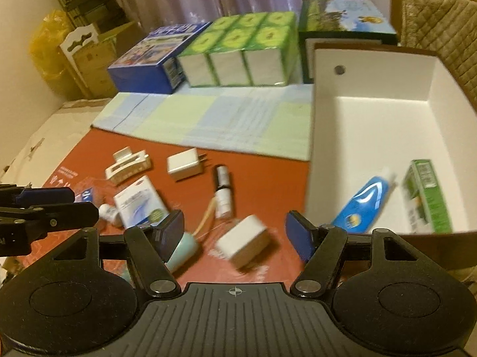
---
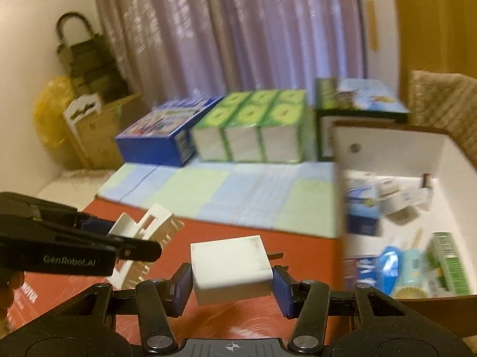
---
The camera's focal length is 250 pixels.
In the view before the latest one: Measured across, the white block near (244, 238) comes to 0.06 metres.
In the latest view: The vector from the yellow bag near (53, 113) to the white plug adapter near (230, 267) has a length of 1.70 metres.
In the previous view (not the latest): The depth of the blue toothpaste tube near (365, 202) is 0.28 metres.
